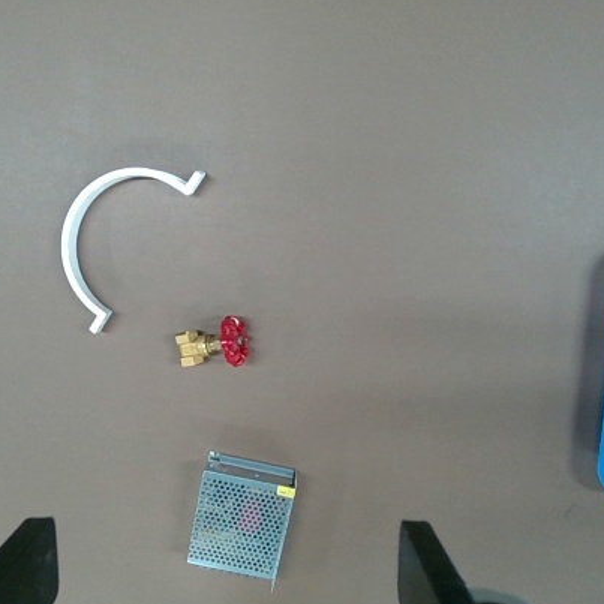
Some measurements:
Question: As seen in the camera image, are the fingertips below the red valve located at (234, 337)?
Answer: yep

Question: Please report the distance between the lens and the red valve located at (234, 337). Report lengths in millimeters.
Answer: 581 mm

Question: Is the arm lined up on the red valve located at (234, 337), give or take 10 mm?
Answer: nope

